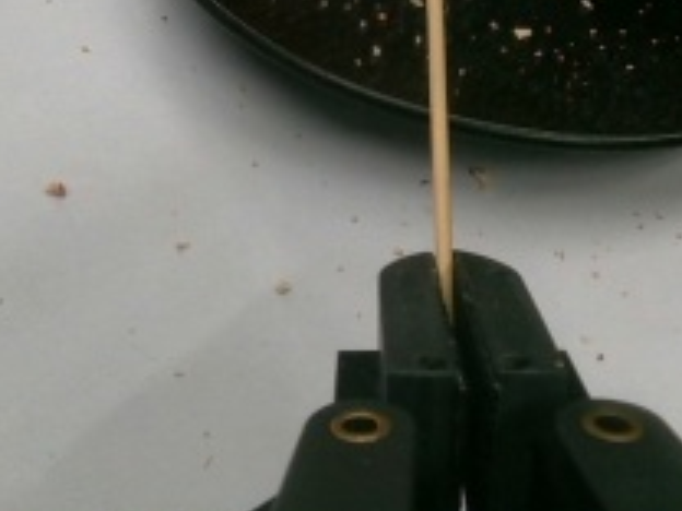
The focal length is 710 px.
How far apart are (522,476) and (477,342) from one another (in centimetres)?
1.6

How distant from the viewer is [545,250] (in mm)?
161

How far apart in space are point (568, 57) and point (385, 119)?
0.169ft

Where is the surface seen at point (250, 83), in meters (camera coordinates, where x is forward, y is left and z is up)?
(0.186, 0.023, 0.044)

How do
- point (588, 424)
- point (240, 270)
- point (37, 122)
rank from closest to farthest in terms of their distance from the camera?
point (588, 424)
point (240, 270)
point (37, 122)

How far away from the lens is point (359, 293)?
152 mm

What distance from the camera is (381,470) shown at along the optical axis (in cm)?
6.4

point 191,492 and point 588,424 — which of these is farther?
point 191,492

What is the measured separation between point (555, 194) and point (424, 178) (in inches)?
1.27

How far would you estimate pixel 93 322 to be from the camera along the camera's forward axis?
143 millimetres

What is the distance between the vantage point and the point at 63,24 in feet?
0.638

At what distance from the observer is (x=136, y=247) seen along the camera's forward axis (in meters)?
0.155

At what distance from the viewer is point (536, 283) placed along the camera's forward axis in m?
0.156

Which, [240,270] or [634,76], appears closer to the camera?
[240,270]

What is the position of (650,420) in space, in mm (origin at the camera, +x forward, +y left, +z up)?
(69, -31, -16)

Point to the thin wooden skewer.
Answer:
(434,90)

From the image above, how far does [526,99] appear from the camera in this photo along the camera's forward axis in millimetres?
165

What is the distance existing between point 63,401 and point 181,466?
2.6 cm
